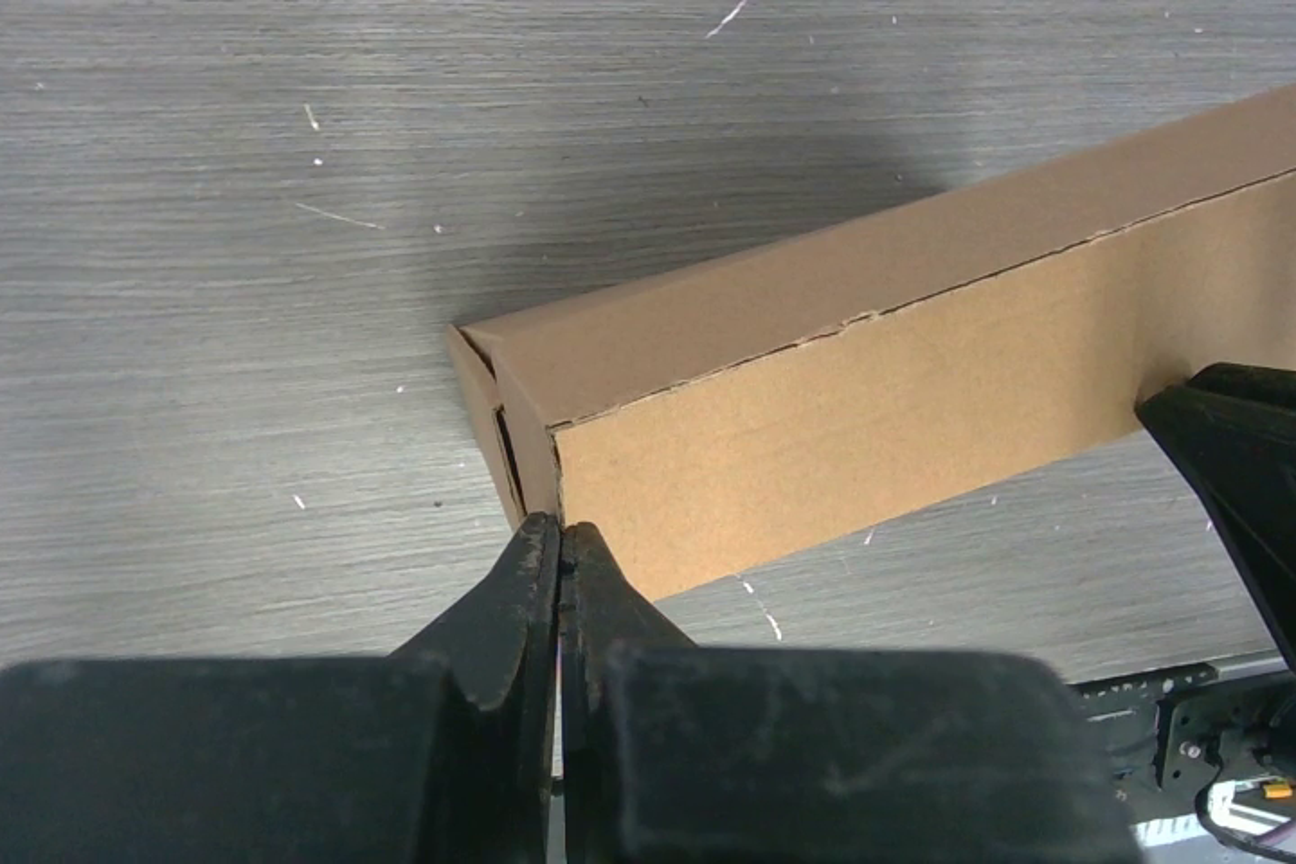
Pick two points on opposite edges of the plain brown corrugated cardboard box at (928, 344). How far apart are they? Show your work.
Real span ≈ 7.6 cm
Opposite edges: (890, 211), (970, 488)
Span in the image = √((970 - 890)² + (488 - 211)²) = 288 px
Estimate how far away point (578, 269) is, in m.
0.358
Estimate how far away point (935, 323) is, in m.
0.183
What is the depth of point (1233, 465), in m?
0.194
